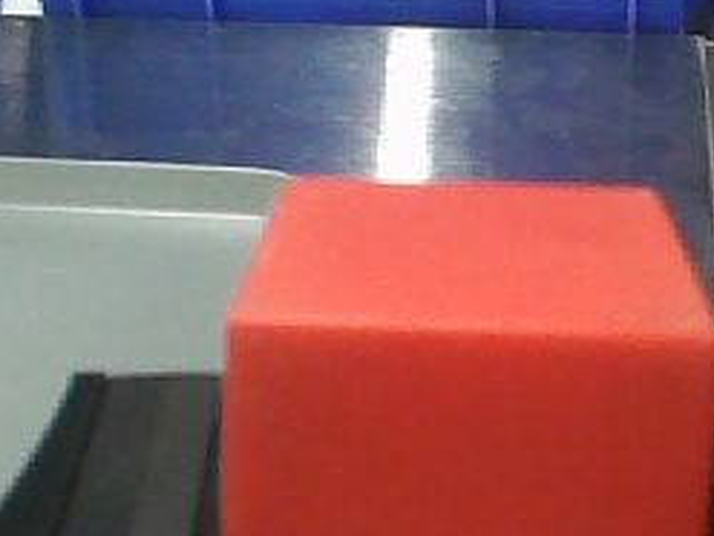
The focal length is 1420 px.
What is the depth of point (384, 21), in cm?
68.2
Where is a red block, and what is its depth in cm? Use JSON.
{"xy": [473, 393], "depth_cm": 9.2}
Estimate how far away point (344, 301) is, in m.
0.092
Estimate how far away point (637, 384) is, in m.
0.094
